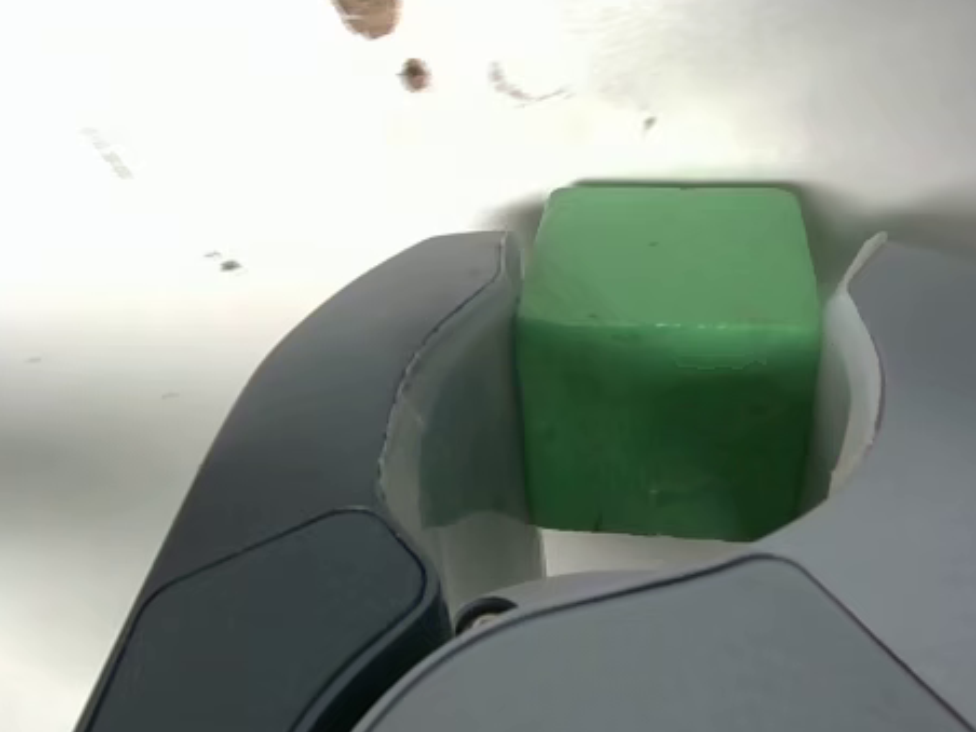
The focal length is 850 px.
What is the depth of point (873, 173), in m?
0.139
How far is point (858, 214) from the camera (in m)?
0.143
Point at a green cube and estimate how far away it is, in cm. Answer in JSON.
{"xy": [670, 316], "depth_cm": 11.0}
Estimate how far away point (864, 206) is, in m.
0.142
